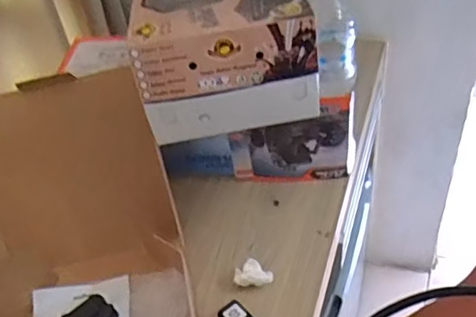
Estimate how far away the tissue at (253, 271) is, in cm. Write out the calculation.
Endpoints: (232, 278), (273, 278)
True span ~ 5.8 cm
Apparent span = 273 - 232 = 41 px
Focal length ~ 540 px
Distance = focal length * true span / apparent span = 540 * 5.8 / 41 = 76.4 cm
